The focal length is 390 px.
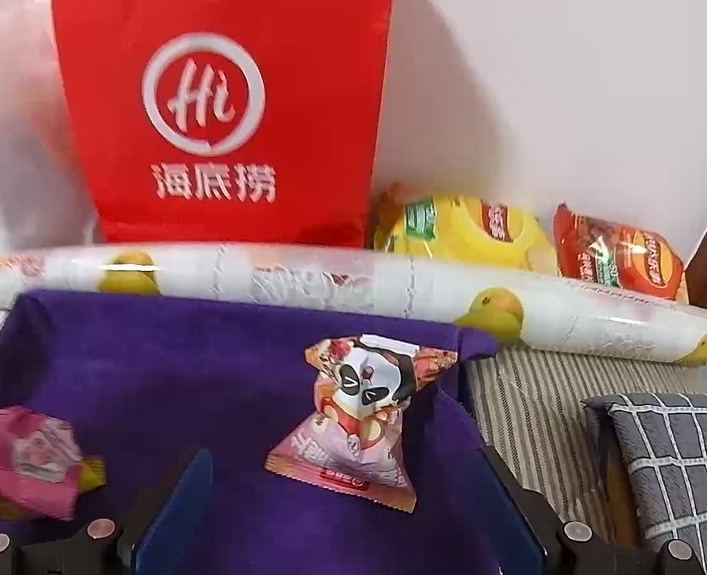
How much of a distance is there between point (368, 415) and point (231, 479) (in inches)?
3.33

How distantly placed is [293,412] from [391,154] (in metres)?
0.254

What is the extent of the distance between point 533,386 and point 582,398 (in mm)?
45

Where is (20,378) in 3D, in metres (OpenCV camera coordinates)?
(-0.236, 0.054, 0.199)

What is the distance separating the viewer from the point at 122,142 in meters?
0.235

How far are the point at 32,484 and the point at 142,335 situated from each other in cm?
14.3

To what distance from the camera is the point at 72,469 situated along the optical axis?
0.133 meters

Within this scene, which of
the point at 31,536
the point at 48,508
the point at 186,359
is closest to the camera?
the point at 48,508

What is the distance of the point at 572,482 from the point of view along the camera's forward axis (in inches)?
7.98

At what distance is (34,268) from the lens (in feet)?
0.762

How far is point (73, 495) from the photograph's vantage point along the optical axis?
0.114 m

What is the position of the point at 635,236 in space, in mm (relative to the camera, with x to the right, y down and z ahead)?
(296, -65, 337)

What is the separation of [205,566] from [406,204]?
29.8 cm

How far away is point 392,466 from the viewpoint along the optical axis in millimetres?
175

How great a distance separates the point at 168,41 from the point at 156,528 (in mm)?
250

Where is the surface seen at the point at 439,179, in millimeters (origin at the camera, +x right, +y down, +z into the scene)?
(84, -108, 372)

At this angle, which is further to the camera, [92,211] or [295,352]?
[92,211]

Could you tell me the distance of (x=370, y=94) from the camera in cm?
21.8

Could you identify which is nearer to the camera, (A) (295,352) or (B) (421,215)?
(A) (295,352)

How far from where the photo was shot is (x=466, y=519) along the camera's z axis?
0.535 ft

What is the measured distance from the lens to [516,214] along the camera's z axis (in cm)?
34.2

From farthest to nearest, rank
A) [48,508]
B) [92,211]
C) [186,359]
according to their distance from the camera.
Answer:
[92,211]
[186,359]
[48,508]

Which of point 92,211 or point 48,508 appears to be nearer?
point 48,508
